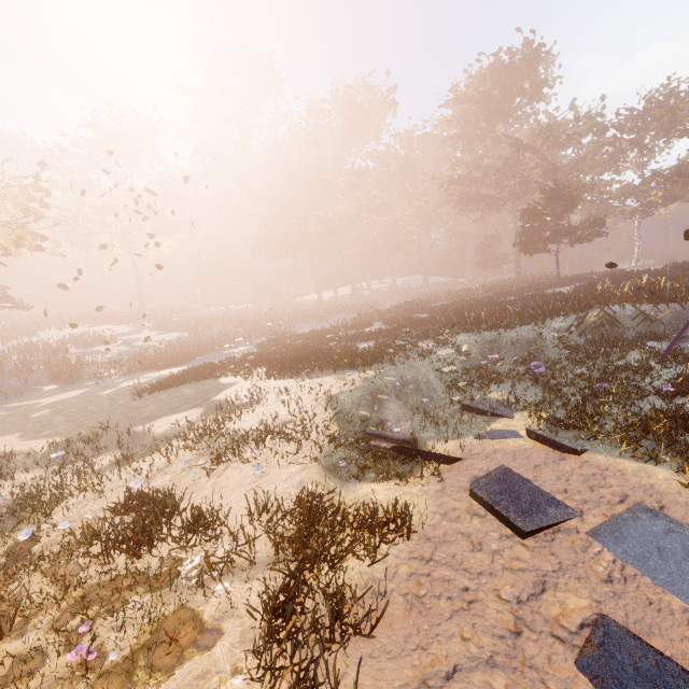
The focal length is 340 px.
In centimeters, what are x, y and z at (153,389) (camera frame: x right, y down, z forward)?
(-868, 203, 1565)

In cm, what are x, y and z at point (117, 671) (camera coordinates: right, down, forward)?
(-244, 353, 372)

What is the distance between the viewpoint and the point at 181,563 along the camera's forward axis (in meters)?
5.07

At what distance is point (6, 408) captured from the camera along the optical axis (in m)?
18.5

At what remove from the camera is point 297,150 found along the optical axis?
54.0 meters

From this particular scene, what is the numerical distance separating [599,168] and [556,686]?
186ft

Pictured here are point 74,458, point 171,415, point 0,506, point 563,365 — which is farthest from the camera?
point 171,415

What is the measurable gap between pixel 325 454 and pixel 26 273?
277 feet

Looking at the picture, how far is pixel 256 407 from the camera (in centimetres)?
1123

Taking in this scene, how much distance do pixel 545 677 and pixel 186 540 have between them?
5.07 meters

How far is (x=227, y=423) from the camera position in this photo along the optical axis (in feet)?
31.8

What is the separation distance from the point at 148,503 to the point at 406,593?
5.43 meters

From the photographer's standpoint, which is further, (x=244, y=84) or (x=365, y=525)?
(x=244, y=84)

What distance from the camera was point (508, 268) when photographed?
68.4 metres

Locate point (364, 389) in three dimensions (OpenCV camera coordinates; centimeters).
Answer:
(61, 138, 1061)

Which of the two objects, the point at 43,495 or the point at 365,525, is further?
the point at 43,495

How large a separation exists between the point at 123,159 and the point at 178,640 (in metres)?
54.8

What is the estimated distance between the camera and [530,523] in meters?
5.03

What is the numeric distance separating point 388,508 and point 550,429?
15.4 ft

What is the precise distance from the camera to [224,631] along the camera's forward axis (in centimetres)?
398

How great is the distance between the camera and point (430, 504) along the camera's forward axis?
6.02 m

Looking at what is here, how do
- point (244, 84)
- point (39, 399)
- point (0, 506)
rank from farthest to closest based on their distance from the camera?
point (244, 84) → point (39, 399) → point (0, 506)

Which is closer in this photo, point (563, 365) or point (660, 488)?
point (660, 488)
